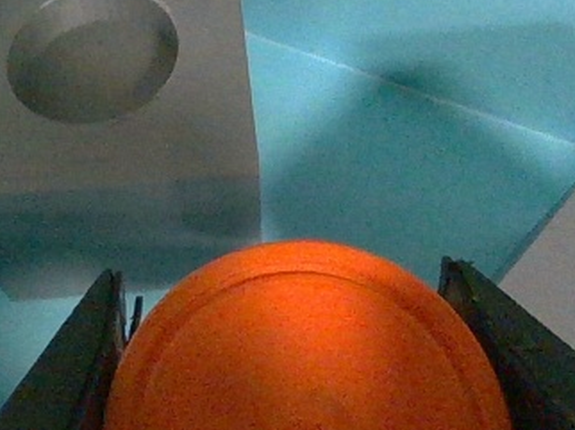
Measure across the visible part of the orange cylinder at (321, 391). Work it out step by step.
Actual size ≈ 4.3 cm
Edges: (111, 391), (500, 391)
Size in the image = 500 - 111 = 389 px
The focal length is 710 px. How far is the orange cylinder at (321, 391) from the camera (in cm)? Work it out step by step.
Distance from the camera = focal length * actual size / size in the image = 710 * 4.3 / 389 = 7.8 cm
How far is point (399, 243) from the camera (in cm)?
26.1
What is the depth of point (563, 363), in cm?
7.4
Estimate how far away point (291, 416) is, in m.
0.08
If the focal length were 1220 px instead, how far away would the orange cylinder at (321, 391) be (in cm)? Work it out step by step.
Distance from the camera = focal length * actual size / size in the image = 1220 * 4.3 / 389 = 13.5 cm
